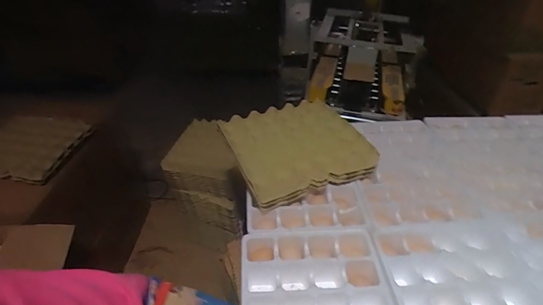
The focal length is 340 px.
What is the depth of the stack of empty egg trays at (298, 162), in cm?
80.4
